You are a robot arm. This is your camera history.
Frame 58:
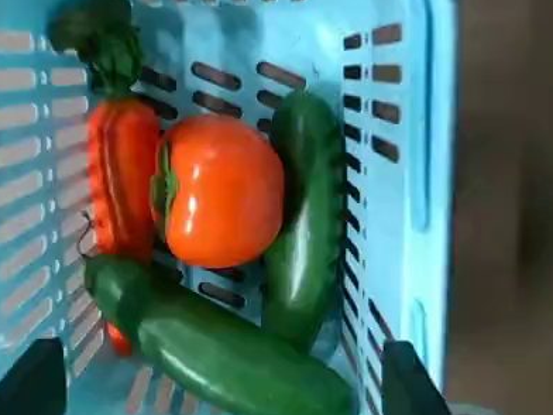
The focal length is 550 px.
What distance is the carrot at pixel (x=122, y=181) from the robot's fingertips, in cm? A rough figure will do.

18 centimetres

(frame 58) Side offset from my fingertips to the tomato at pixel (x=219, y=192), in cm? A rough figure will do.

Left: 1 centimetre

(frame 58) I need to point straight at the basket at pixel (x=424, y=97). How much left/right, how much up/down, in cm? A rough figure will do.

Right: 7 centimetres, up: 7 centimetres

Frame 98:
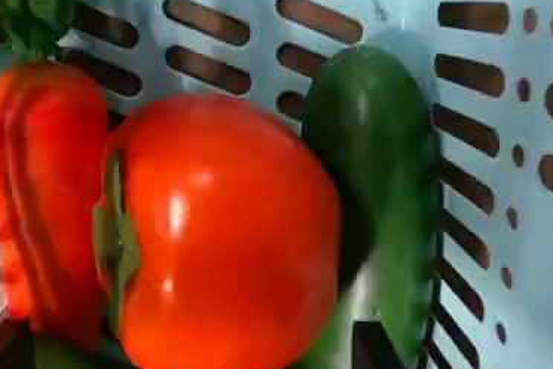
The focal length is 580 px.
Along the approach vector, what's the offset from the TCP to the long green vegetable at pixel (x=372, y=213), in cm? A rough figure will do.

3 centimetres

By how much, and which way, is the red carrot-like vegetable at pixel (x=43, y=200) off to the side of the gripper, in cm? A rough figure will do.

Left: 5 centimetres

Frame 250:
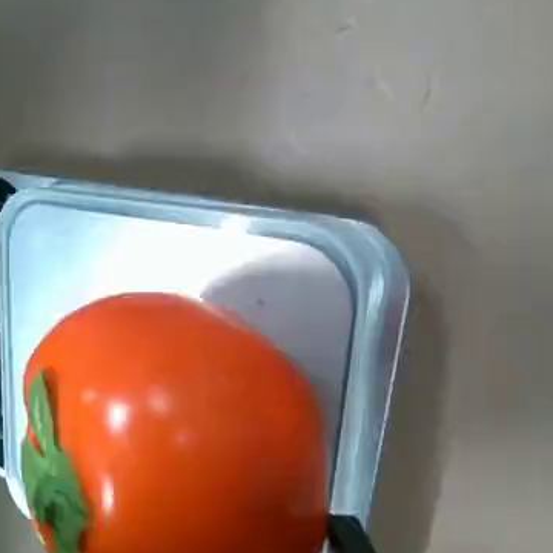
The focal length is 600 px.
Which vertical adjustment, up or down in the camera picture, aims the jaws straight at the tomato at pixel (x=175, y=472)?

Up

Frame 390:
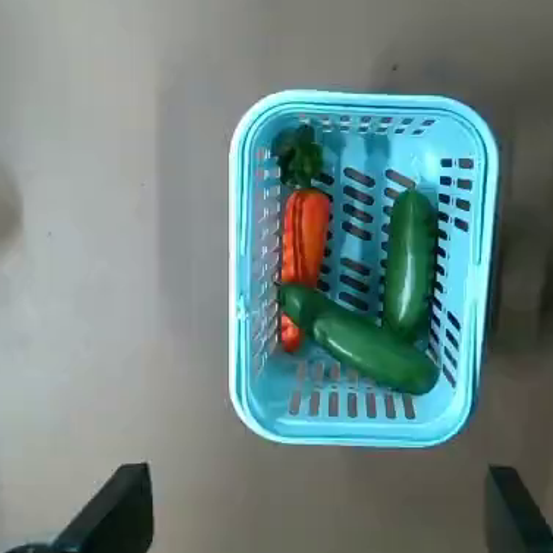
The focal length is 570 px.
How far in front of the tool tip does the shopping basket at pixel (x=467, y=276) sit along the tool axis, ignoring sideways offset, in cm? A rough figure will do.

30 centimetres

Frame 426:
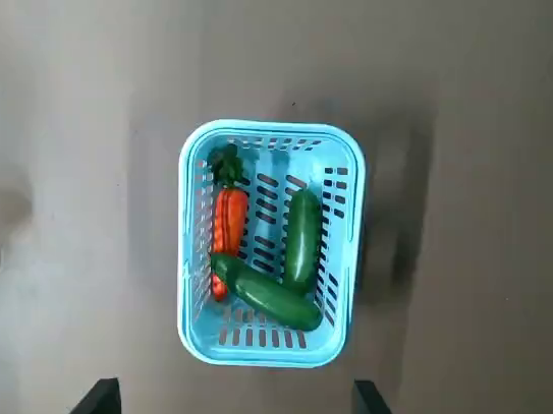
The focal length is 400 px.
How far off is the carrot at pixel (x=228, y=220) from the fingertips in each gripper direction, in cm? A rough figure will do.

Left: 4 centimetres, up: 4 centimetres, forward: 39 centimetres

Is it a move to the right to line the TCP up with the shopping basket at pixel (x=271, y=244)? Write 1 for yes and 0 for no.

1

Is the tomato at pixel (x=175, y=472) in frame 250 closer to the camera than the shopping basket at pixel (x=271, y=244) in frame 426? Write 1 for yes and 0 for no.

1

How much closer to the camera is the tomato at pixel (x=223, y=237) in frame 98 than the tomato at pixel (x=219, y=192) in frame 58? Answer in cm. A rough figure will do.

13 centimetres

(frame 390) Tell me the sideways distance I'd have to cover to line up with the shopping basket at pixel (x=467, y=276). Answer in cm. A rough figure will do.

Right: 10 centimetres

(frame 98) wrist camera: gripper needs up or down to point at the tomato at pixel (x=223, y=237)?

Up

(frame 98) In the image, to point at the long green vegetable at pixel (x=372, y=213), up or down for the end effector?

Up

